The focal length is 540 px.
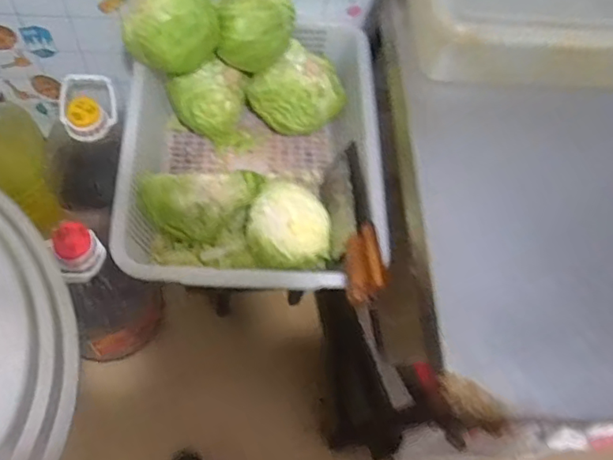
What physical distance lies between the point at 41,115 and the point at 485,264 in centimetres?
108.1

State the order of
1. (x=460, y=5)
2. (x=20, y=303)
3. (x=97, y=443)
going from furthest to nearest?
1. (x=97, y=443)
2. (x=460, y=5)
3. (x=20, y=303)

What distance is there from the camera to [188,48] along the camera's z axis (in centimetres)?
84.5

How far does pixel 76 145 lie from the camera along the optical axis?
3.603 ft

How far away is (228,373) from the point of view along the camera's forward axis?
1257 millimetres

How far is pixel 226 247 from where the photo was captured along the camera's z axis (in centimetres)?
91.1

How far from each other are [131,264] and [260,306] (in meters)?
0.530

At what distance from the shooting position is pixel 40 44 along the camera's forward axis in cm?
106.0

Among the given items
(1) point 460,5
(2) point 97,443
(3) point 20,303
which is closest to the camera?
(3) point 20,303

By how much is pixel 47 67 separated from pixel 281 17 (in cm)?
56.1

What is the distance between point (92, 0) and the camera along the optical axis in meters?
0.961

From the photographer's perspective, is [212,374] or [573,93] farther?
[212,374]

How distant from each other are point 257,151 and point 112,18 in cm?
38.1

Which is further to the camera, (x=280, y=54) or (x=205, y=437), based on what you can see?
(x=205, y=437)

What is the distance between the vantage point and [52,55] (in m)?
1.085

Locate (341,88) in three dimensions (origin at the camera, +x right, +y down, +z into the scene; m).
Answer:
(0.066, -0.279, 1.076)

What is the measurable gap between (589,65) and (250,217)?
0.579 metres

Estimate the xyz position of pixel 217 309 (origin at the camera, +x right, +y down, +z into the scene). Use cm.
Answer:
(-21.0, 18.5, 125.0)

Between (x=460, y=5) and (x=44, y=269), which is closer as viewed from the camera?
(x=44, y=269)

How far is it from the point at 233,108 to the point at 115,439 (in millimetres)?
779

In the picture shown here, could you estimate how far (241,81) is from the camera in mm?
986

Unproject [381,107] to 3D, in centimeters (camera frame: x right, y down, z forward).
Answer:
(13.2, -22.2, 99.2)

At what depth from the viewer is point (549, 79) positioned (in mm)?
909
